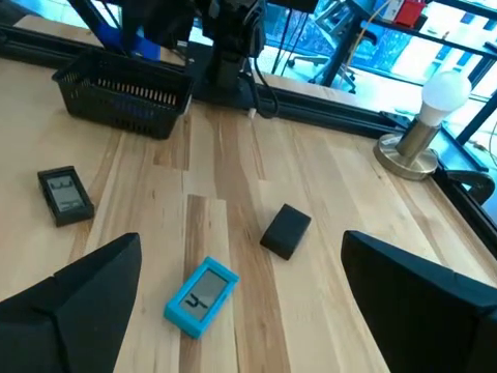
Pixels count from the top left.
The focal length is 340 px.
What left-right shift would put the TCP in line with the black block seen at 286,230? The TCP must translate sideways to align with the black block seen at 286,230, by 2.4 inches to the right.
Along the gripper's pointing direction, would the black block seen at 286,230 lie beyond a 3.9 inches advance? Yes.
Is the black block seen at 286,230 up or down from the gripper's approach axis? In the gripper's frame, pointing straight at the black block seen at 286,230 requires the gripper to move down.
